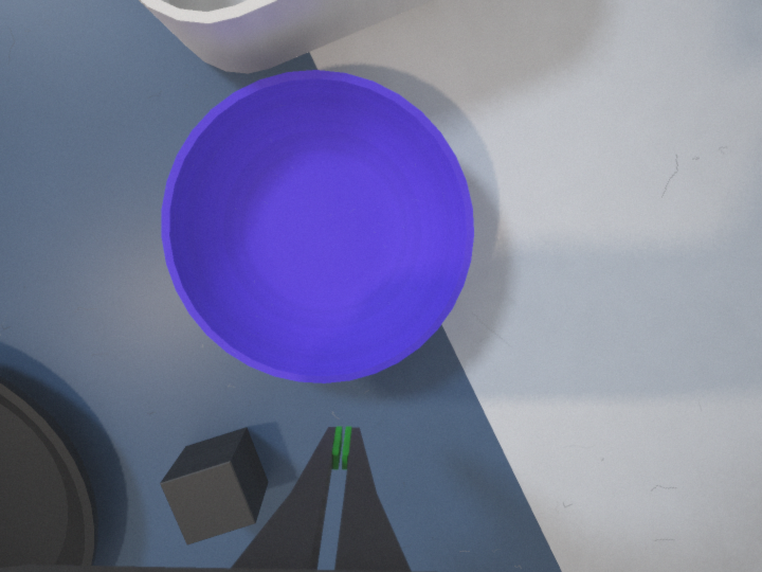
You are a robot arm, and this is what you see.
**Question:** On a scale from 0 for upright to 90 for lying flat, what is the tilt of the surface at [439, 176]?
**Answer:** 34 degrees

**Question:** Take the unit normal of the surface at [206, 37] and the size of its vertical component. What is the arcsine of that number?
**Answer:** 0 degrees

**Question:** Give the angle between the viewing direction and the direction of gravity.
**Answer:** 10 degrees

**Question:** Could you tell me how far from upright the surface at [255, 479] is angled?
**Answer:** 0 degrees

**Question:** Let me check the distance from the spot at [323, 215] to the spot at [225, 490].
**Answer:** 123 mm

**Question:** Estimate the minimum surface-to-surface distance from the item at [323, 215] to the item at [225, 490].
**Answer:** 41 mm

